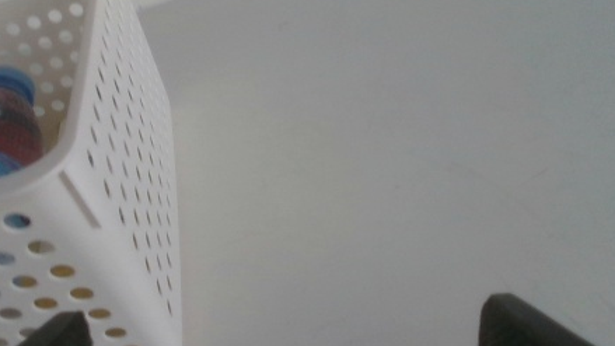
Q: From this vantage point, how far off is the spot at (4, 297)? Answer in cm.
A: 24.5 cm
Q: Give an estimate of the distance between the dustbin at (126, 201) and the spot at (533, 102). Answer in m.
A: 0.238 m
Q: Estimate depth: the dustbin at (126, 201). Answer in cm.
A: 27.1 cm
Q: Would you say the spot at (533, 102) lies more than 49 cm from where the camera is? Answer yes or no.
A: no
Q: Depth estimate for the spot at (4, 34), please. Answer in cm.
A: 41.1 cm
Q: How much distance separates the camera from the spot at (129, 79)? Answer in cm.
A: 33.0 cm
